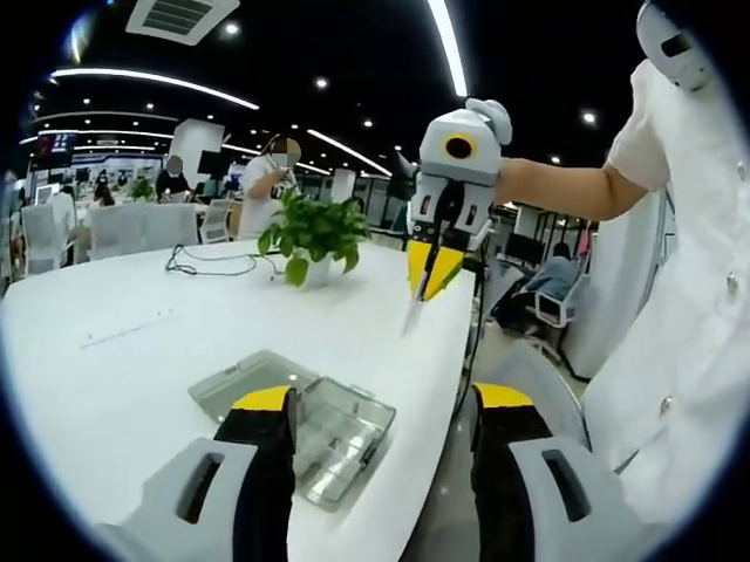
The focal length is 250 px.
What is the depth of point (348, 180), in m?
5.478
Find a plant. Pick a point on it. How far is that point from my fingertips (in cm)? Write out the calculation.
Where the fingertips would meet: at (387, 395), depth ≈ 11.6 cm
Plant: at (324, 228), depth ≈ 68.4 cm
Forward = object depth − fingertip depth = 68.4 − 11.6 = 56.8 cm
Right of the fingertips ≈ -16.4 cm
Down from the fingertips ≈ -20.4 cm
Total distance = √(forward² + right² + down²) = √(56.8² + (-16.4)² + (-20.4)²) = 62.5 cm
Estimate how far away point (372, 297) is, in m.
0.810
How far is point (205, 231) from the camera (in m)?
2.210
